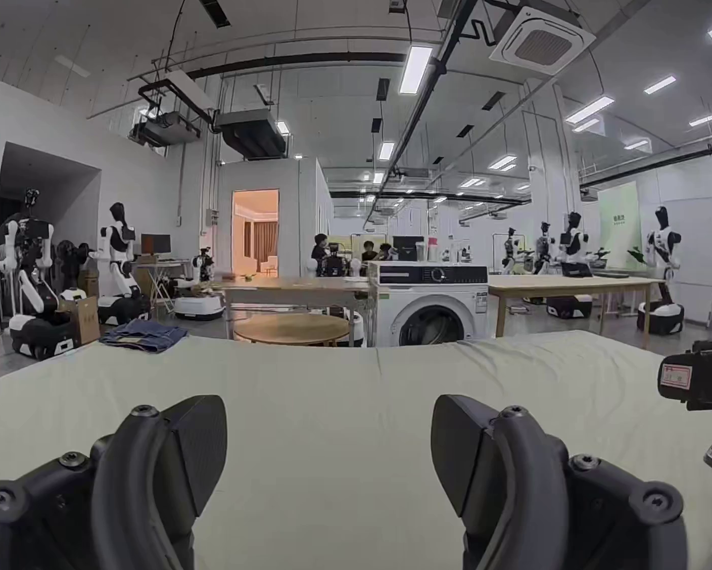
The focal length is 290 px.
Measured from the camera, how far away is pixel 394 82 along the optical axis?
6031mm

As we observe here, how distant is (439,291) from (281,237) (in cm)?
536.1

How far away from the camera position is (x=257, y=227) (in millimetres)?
6603

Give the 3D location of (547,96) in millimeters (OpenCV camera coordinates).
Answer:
(4963, -4541, 5171)

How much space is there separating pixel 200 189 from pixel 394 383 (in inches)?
240.98

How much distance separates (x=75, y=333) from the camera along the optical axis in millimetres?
1791

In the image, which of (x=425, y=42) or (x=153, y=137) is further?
(x=153, y=137)

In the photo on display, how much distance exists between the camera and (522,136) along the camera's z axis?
637.5 centimetres

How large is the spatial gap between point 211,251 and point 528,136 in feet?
26.707

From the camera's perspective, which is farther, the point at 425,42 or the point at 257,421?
the point at 425,42

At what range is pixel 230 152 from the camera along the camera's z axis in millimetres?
6098

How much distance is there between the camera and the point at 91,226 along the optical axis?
10.652 feet

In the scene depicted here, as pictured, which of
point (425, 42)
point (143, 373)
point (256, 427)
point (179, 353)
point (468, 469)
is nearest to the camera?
point (468, 469)

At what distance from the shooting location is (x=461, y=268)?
4.576 feet

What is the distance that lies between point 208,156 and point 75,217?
126.67 inches

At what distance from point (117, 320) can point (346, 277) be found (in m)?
2.942

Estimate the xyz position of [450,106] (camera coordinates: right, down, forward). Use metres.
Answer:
(2.876, -5.076, 7.065)

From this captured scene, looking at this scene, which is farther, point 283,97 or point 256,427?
point 283,97

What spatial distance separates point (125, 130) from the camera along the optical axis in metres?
4.129

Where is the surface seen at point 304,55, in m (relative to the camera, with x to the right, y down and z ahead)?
(-0.627, -3.167, 3.104)

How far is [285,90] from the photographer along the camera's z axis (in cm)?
611.5

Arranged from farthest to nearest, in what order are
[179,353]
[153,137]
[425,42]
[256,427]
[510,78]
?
[510,78], [153,137], [425,42], [179,353], [256,427]

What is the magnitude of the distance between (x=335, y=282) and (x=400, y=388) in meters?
1.050
